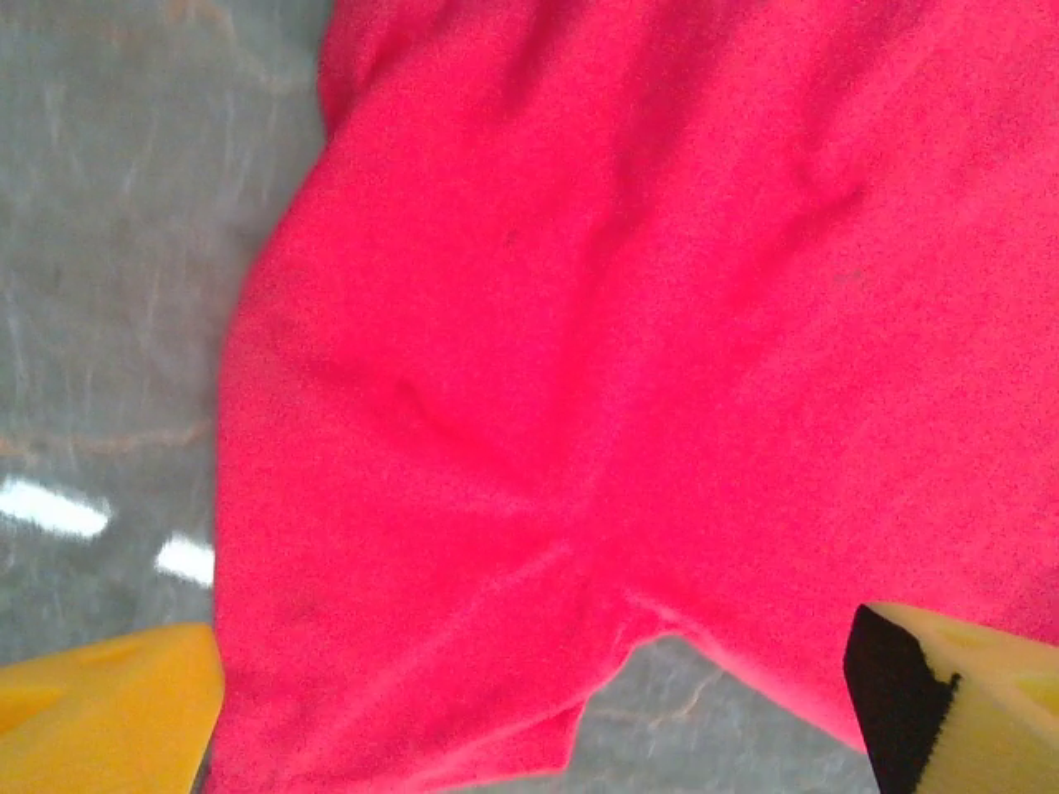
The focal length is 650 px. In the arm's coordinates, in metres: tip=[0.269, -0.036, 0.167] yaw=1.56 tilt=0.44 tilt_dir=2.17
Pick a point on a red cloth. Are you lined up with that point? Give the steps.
Red cloth: at (646, 326)
Going straight down, the gripper lands at: (377, 416)
Offset right in the image ≈ 0.105 m
Offset up in the image ≈ 0.028 m
Image right, in the arm's axes = (cos(yaw), sin(yaw)) = (cos(1.56), sin(1.56)) = (0.011, 1.000)
Image up, in the arm's axes = (-sin(yaw), cos(yaw)) = (-1.000, 0.011)
Move = offset right × image right + offset up × image up = 0.105 × (0.011, 1.000) + 0.028 × (-1.000, 0.011) = (-0.027, 0.105) m
New position = tip + move = (0.269, -0.036) + (-0.027, 0.105) = (0.242, 0.069) m
Distance to move = √((-0.027)² + 0.105²) = 0.108 m
Lined up (within 0.02 m)? 0.108 ≥ 0.02, so no
